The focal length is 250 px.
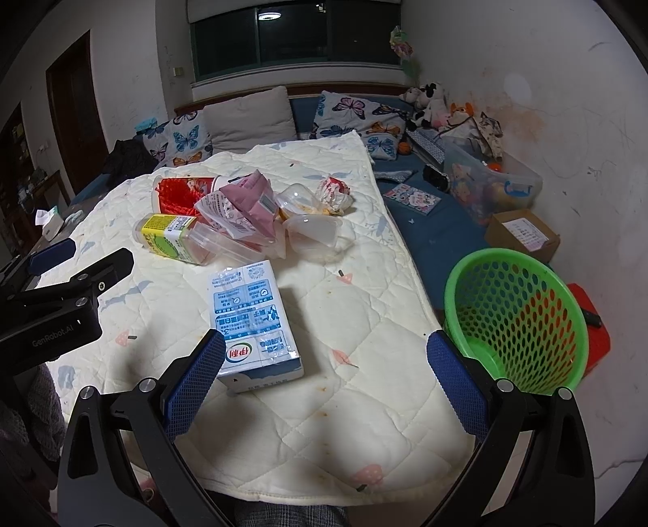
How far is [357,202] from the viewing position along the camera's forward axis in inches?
15.04

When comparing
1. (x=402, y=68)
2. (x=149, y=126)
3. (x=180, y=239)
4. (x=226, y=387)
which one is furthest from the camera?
(x=402, y=68)

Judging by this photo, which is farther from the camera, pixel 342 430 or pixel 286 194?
pixel 286 194

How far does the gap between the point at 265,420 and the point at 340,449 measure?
0.205ft

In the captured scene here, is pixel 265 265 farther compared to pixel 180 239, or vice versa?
pixel 180 239

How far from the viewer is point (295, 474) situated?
13.2cm

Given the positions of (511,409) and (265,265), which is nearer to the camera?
(511,409)

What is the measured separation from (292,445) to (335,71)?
8.139 feet

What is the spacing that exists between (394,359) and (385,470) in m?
0.099

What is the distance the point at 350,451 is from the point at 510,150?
1264mm

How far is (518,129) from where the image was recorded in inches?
29.20

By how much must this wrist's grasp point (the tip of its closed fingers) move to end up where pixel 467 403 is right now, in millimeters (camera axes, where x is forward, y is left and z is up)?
(-63, -48, -13)

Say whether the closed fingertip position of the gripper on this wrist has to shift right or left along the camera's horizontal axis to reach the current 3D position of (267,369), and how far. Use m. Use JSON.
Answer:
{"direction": "left", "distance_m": 0.043}

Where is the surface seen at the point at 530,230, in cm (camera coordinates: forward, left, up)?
(72.3, -79.2, 12.0)

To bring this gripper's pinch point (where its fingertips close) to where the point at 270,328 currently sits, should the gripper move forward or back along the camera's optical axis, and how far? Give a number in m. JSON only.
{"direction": "forward", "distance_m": 0.054}

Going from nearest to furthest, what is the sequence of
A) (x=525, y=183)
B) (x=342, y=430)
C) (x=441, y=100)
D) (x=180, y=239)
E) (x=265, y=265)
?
(x=342, y=430) → (x=265, y=265) → (x=180, y=239) → (x=525, y=183) → (x=441, y=100)

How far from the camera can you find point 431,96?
48.20 inches

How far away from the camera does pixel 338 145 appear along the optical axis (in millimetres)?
557

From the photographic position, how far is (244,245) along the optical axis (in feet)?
0.793

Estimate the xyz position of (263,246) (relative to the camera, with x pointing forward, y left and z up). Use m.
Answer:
(0.251, 0.065, 0.016)

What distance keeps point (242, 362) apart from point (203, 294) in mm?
134

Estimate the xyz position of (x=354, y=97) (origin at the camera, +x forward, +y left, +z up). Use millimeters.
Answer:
(1383, -183, 1082)

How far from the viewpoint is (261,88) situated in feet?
5.841

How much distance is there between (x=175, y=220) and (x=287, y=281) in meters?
0.171

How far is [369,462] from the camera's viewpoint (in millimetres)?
138

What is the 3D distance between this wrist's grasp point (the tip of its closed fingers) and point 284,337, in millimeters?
62

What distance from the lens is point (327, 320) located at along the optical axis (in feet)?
0.768
